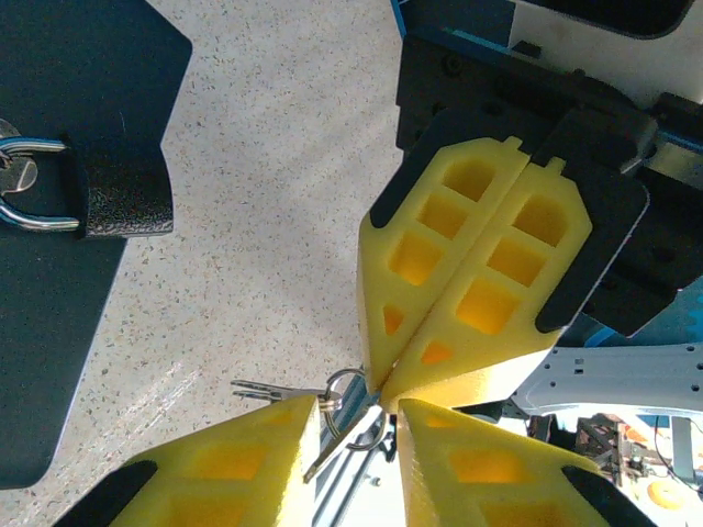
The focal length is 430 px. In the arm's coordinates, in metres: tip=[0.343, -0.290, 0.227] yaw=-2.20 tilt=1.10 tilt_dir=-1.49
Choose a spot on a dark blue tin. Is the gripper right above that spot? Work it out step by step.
Dark blue tin: at (66, 351)
Spot straight below the gripper: (357, 419)
Offset right in the picture ≈ -0.024 m
Offset up in the picture ≈ 0.012 m
Picture right, in the arm's axes = (cos(yaw), sin(yaw)) = (cos(-2.20), sin(-2.20)) = (-0.589, -0.808)
Picture up, in the arm's axes = (-sin(yaw), cos(yaw)) = (0.808, -0.589)
Move = offset right × picture right + offset up × picture up = -0.024 × (-0.589, -0.808) + 0.012 × (0.808, -0.589) = (0.024, 0.012) m
Target = tip + move = (0.343, -0.290) + (0.024, 0.012) = (0.367, -0.278) m
Distance to move = √(0.024² + 0.012²) = 0.027 m
Lined up (within 0.02 m)? 0.027 ≥ 0.02, so no
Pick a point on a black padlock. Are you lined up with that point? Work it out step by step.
Black padlock: at (124, 197)
Spot straight below the gripper: (357, 419)
Offset right in the picture ≈ -0.017 m
Offset up in the picture ≈ 0.059 m
Picture right, in the arm's axes = (cos(yaw), sin(yaw)) = (cos(-2.20), sin(-2.20)) = (-0.589, -0.808)
Picture up, in the arm's axes = (-sin(yaw), cos(yaw)) = (0.808, -0.589)
Move = offset right × picture right + offset up × picture up = -0.017 × (-0.589, -0.808) + 0.059 × (0.808, -0.589) = (0.058, -0.021) m
Target = tip + move = (0.343, -0.290) + (0.058, -0.021) = (0.401, -0.311) m
Distance to move = √(0.058² + (-0.021)²) = 0.062 m
Lined up (within 0.02 m)? 0.062 ≥ 0.02, so no
